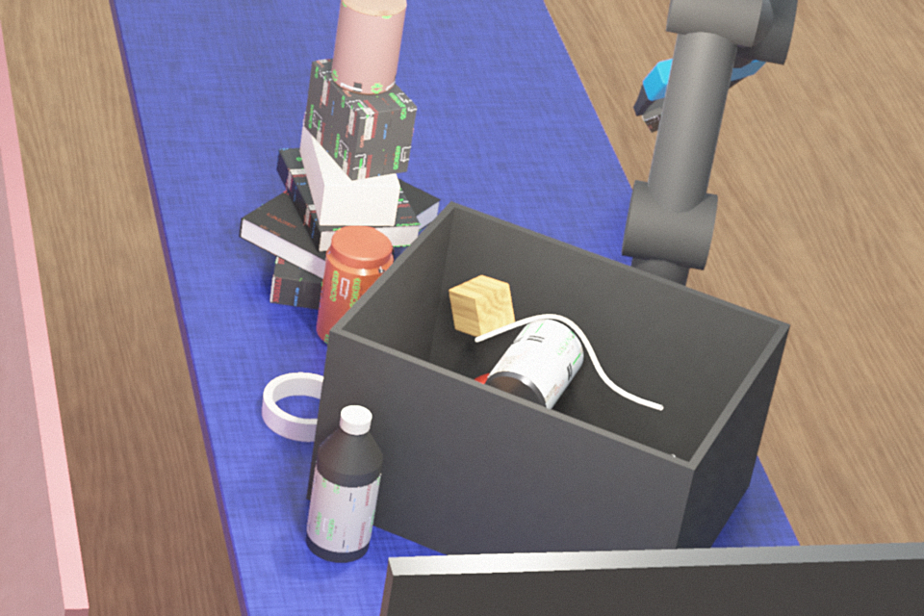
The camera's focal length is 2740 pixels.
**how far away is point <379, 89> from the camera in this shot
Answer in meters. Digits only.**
3.13

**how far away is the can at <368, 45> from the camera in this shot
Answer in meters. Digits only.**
3.09

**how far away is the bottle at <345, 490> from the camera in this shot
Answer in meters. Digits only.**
2.77

